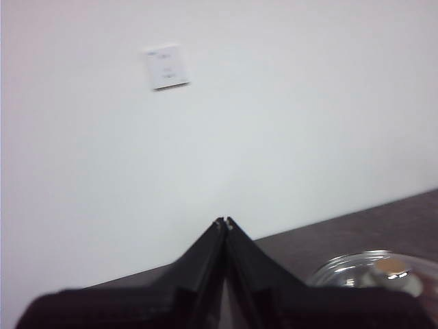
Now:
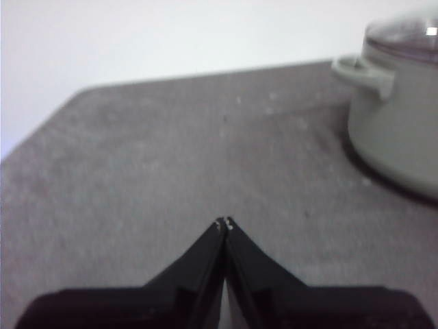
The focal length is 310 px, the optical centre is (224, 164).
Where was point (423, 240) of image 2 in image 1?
out of view
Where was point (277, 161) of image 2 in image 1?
out of view
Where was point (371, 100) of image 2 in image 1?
out of view
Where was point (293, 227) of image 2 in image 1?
out of view
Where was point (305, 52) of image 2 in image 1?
[254, 230]
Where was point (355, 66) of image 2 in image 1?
out of view
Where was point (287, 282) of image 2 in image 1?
on the gripper
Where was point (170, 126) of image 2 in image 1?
out of view
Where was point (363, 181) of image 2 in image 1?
out of view
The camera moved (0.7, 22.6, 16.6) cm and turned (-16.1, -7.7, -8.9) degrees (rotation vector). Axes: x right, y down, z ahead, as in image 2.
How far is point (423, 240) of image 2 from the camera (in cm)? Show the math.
Match in image 1: out of view, so can't triangulate
Depth: about 26.4 cm
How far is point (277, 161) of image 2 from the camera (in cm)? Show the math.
Match in image 1: out of view, so can't triangulate
Depth: about 39.3 cm
